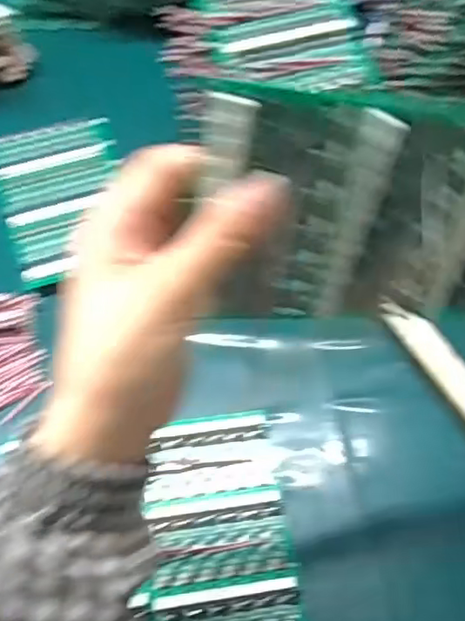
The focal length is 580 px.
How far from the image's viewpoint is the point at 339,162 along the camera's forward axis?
0.848 feet

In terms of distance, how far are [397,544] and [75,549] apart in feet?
0.87

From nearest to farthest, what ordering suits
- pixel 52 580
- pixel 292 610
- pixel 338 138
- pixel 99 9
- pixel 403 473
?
pixel 52 580, pixel 338 138, pixel 292 610, pixel 403 473, pixel 99 9

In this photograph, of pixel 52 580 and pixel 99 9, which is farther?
pixel 99 9

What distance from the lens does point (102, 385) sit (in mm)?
224

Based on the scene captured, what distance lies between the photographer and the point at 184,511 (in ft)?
1.33

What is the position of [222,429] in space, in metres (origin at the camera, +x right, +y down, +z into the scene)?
(-0.008, 0.095, 0.445)

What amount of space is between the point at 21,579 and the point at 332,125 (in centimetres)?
21.7

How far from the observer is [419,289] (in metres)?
0.31

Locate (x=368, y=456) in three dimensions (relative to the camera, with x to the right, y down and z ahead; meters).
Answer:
(0.105, 0.113, 0.431)

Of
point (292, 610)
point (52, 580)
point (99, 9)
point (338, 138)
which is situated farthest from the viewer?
point (99, 9)

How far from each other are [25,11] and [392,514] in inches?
26.00

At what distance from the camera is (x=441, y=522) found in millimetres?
411

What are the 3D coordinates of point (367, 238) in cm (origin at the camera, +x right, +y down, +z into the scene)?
(6.3, -3.1, 28.1)

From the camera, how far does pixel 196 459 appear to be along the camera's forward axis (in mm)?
433

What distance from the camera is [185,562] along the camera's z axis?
0.38m

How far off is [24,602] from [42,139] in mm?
502

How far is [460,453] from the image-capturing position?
0.43 metres

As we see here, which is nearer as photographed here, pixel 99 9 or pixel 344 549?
pixel 344 549

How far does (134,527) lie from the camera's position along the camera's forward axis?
0.821 feet

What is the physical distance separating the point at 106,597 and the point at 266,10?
46.0 centimetres

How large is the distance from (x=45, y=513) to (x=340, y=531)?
247 mm
